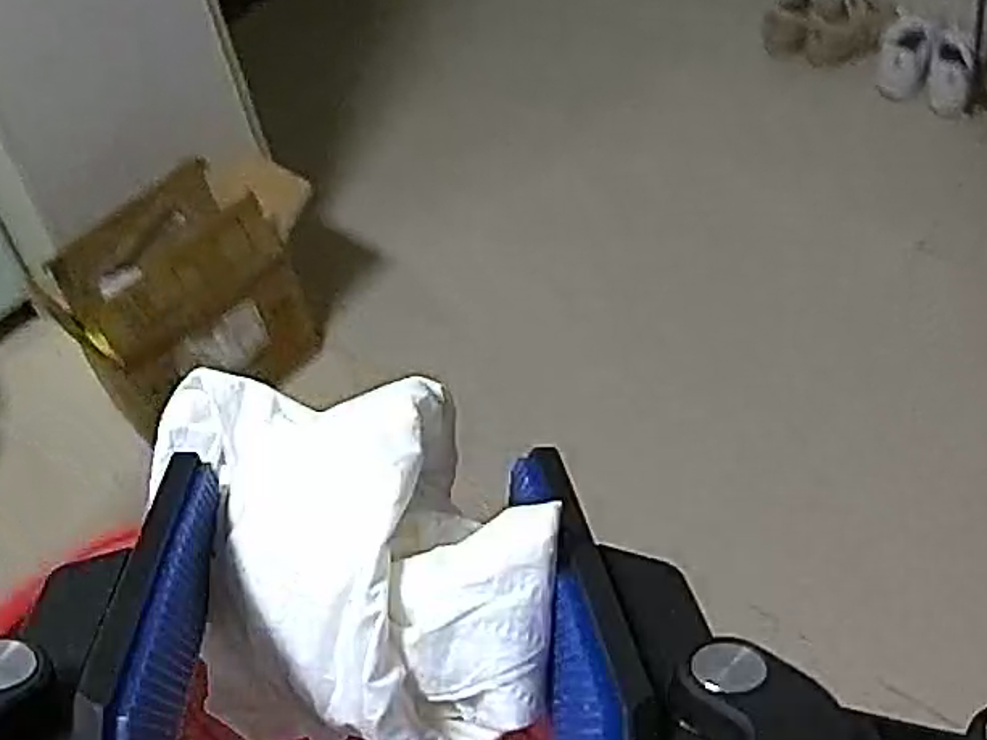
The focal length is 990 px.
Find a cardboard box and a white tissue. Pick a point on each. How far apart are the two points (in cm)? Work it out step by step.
Cardboard box: at (181, 277), depth ≈ 114.2 cm
White tissue: at (387, 618), depth ≈ 10.3 cm
Difference in the image plane ≈ 21.7 cm
Depth difference = 114.2 − 10.3 = 103.9 cm
Straight-line distance = √(difference in the image plane² + depth difference²) = √(21.7² + 103.9²) = 106.1 cm
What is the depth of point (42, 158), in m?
1.142
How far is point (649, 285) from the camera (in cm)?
127.3
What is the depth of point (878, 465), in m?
0.959
